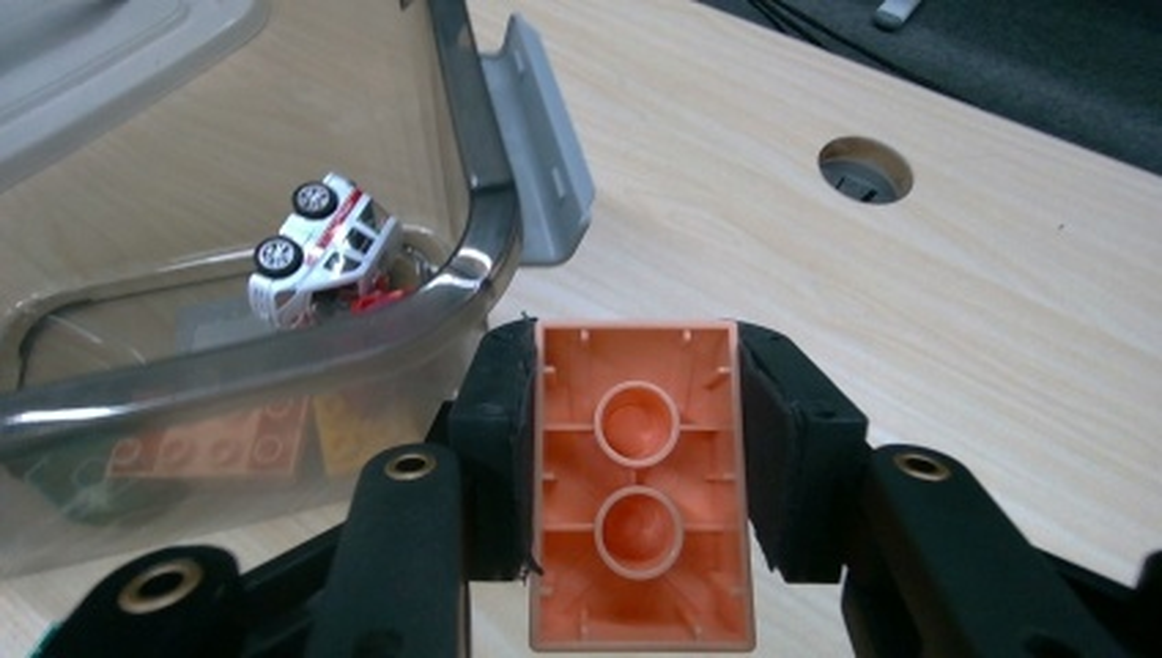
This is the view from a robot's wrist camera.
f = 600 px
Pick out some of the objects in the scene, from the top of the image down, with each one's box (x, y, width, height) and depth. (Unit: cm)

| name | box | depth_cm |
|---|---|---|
| clear plastic bin | [0, 0, 521, 578] | 10.1 |
| white toy car | [249, 173, 154, 156] | 22.7 |

